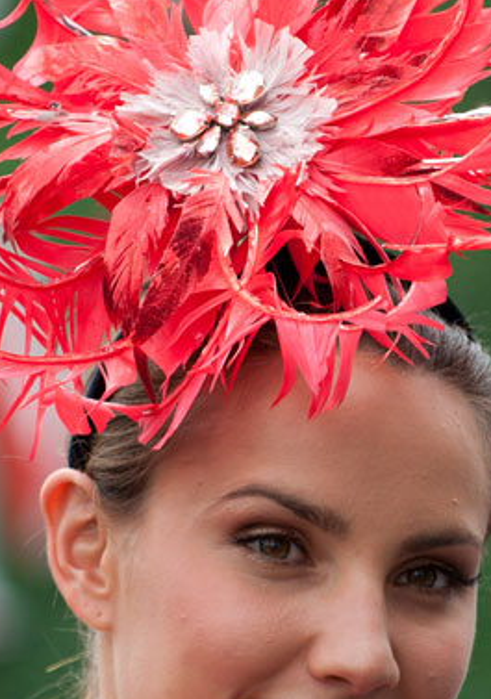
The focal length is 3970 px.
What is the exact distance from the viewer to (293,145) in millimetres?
3333

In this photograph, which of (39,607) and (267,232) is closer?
(267,232)

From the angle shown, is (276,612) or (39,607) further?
(39,607)

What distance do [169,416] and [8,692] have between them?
23.6 ft

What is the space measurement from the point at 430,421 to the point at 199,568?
257 millimetres

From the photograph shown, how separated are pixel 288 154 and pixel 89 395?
0.56 metres

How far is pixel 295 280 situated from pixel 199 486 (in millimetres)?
214

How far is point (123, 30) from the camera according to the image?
11.4 ft

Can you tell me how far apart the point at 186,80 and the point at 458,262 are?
7390 millimetres

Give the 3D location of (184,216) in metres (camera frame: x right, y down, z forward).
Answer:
(-0.05, -0.11, 3.31)

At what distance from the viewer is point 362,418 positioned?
3373mm

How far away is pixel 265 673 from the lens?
3.33m

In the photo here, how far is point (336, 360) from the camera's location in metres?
3.35

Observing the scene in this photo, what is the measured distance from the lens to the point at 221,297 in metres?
3.24

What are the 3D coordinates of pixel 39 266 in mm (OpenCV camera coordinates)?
(-180, -73, 3464)

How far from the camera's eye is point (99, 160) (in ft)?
11.2

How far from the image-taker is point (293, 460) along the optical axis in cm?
334

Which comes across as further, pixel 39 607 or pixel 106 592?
pixel 39 607

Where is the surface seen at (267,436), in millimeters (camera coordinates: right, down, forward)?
(19, 74, 3357)

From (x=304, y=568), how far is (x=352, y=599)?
59mm

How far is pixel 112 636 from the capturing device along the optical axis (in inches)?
143
